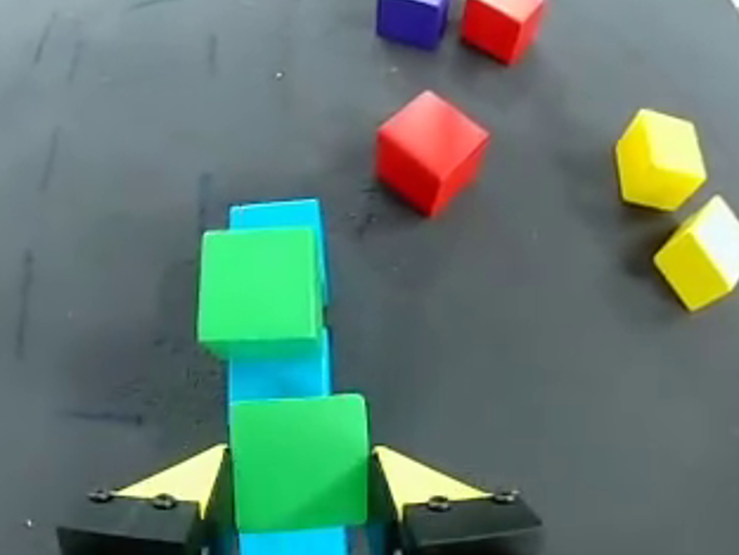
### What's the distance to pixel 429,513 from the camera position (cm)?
approximately 8 cm

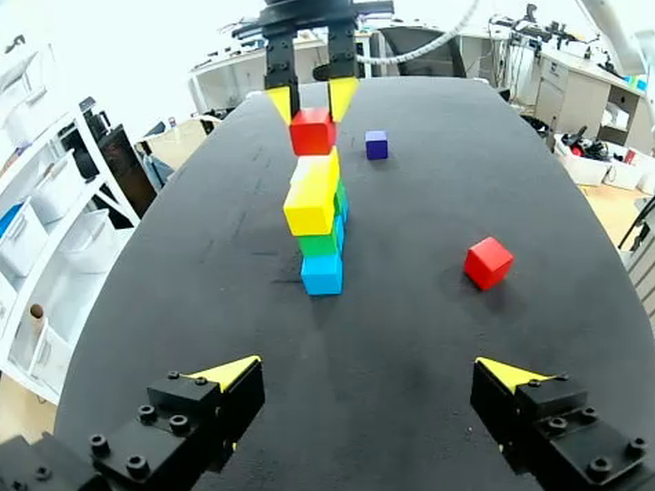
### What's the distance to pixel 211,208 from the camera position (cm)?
approximately 39 cm

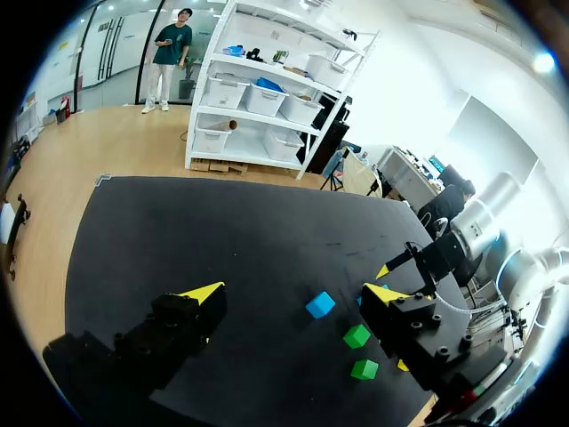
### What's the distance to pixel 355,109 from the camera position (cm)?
approximately 206 cm

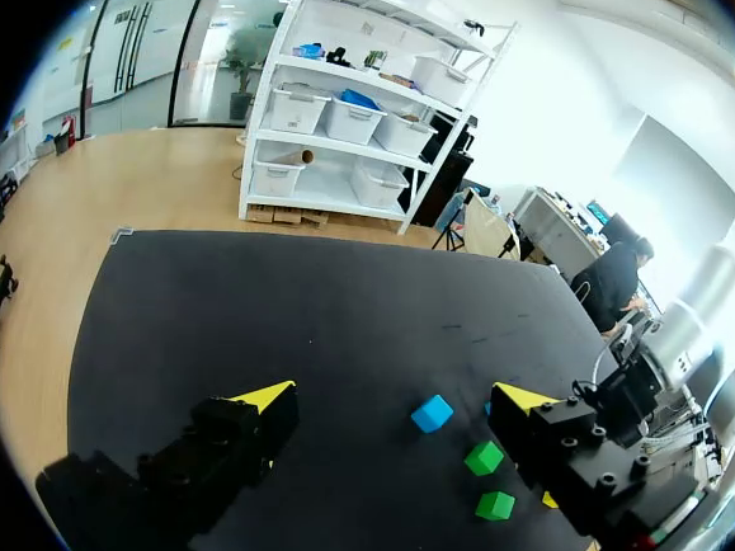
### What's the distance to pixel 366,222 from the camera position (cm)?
approximately 191 cm

